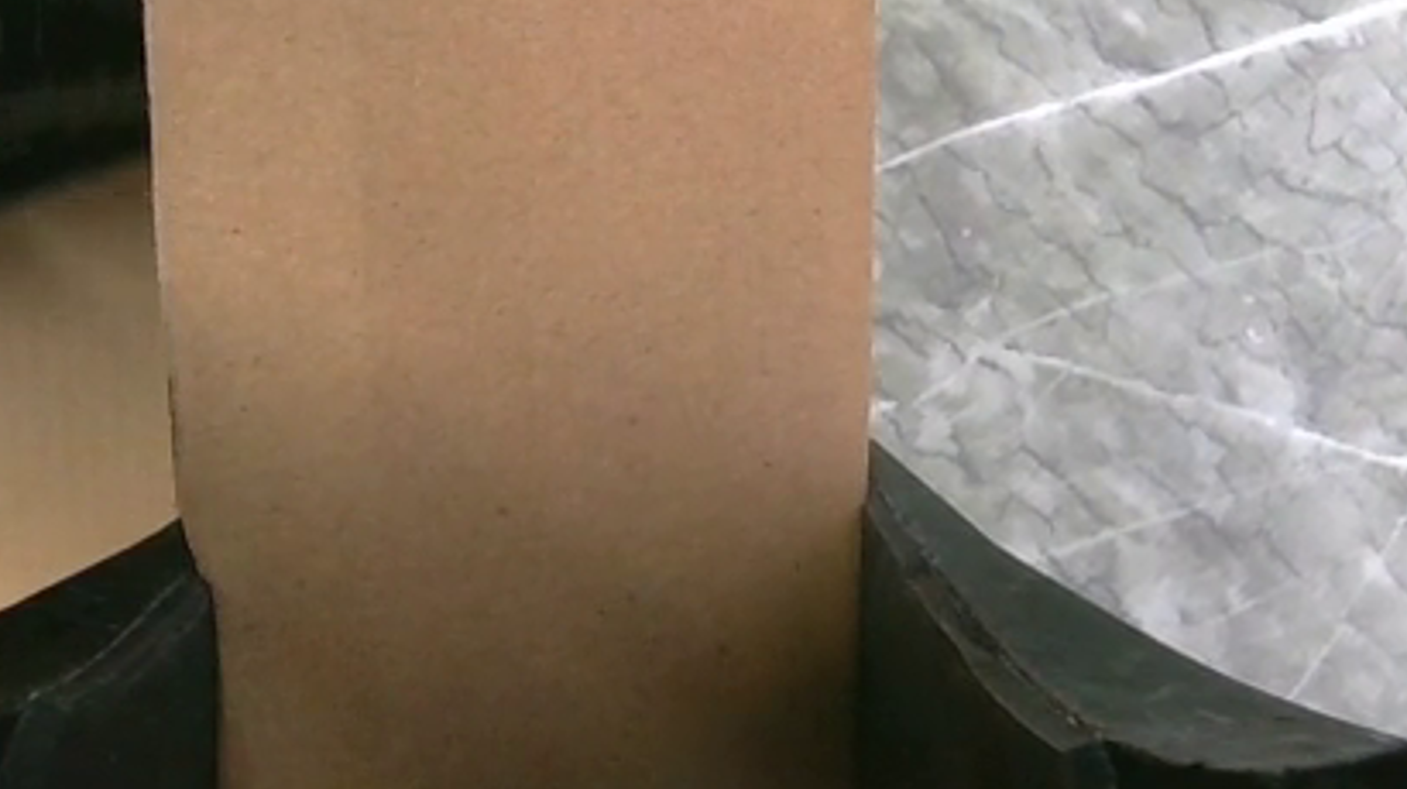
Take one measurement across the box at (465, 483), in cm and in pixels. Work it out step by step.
Real span ≈ 5.7 cm
Edges: (176, 483), (866, 483)
Span in pixels = 866 − 176 = 690 px
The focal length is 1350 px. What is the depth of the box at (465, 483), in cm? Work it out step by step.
Depth = focal length × real span / span in pixels = 1350 × 5.7 / 690 = 11.2 cm
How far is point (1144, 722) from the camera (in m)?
0.071
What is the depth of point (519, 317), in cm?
10.5
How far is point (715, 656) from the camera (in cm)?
11.4
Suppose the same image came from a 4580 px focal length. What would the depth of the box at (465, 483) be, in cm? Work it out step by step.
Depth = focal length × real span / span in pixels = 4580 × 5.7 / 690 = 37.8 cm
